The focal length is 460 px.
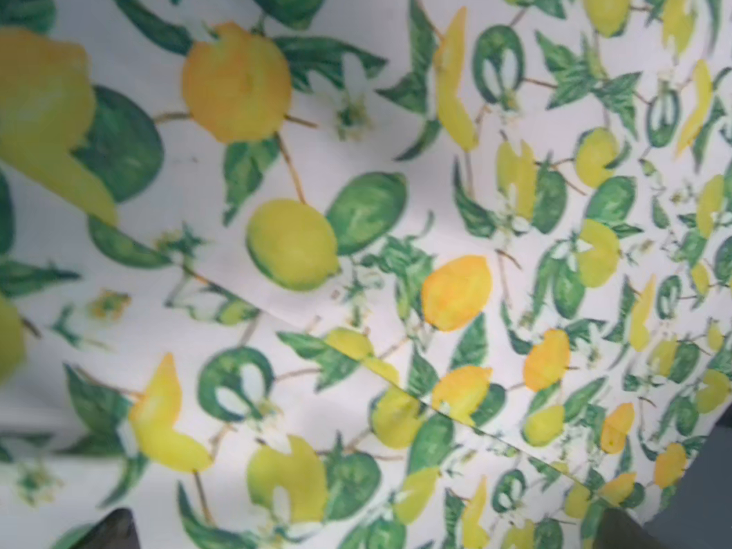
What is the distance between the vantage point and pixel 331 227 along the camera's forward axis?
0.398 ft

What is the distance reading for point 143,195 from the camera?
0.10m

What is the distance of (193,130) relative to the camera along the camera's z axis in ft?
0.33

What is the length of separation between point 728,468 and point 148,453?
0.34 meters

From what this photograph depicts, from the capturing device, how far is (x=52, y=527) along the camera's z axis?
109mm

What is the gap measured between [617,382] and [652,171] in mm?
83

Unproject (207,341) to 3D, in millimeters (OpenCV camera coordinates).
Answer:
(-39, 16, 115)

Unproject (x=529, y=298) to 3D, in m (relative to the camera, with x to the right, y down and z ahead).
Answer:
(0.057, 0.008, 0.162)

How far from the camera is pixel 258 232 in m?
0.11

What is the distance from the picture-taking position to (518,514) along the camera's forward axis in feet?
0.63

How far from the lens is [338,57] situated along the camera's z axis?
0.362 ft

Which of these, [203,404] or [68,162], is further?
[203,404]

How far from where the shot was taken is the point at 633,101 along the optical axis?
158 millimetres

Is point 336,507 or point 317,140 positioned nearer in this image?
point 317,140

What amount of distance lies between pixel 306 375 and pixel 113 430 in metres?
0.05

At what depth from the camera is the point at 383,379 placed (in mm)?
142

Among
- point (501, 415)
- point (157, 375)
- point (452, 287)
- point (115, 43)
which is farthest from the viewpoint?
point (501, 415)

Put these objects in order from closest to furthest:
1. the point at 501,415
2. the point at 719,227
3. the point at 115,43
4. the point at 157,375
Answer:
the point at 115,43, the point at 157,375, the point at 501,415, the point at 719,227

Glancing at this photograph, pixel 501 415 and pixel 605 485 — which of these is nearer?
pixel 501 415

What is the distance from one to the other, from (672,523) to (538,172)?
0.24 meters

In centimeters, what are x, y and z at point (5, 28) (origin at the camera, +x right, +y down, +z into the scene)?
(-6.4, -4.1, 8.3)

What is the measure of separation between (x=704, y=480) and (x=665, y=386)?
0.10m

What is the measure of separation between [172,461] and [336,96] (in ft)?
0.31
